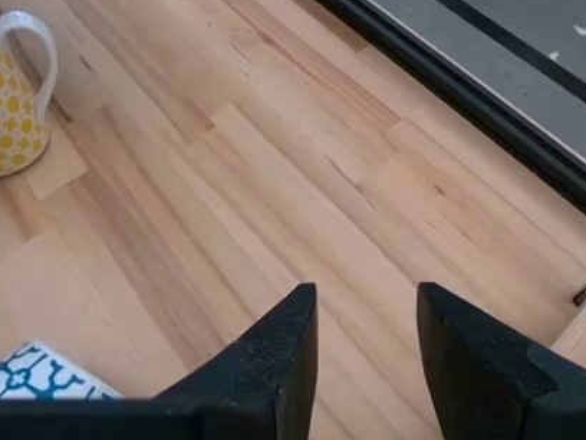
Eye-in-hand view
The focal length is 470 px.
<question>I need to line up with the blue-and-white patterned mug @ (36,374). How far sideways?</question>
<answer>left 15 centimetres</answer>
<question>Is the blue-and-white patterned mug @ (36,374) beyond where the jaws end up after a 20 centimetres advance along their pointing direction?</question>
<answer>nope</answer>
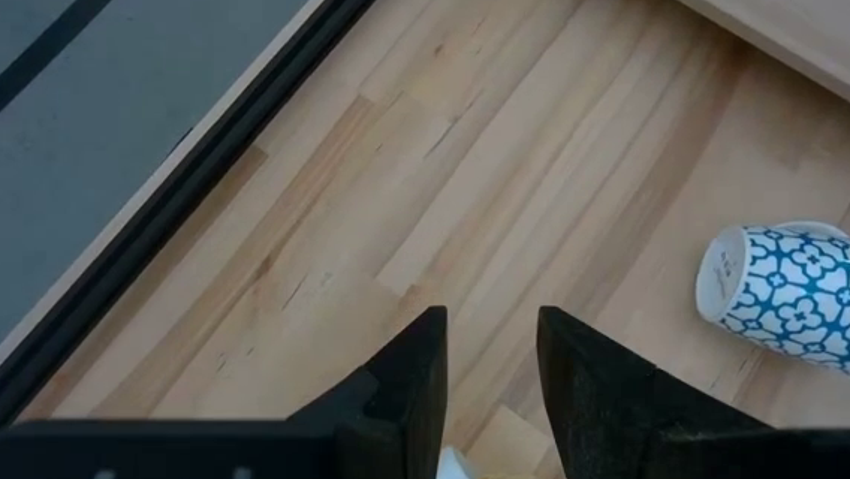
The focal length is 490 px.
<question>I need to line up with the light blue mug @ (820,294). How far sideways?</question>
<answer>right 19 centimetres</answer>
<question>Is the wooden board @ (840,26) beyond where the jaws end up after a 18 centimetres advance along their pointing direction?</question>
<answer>yep</answer>
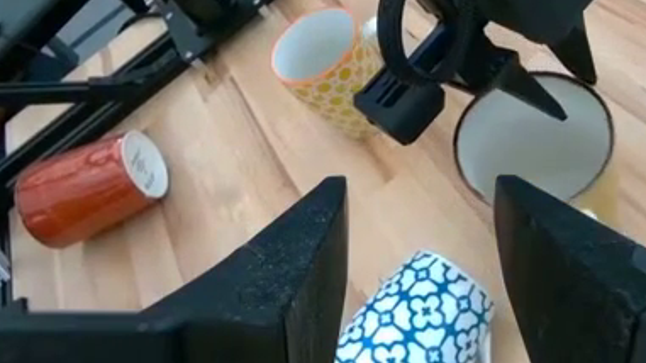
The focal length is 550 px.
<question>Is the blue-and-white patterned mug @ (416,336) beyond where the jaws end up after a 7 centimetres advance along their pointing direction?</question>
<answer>yep</answer>
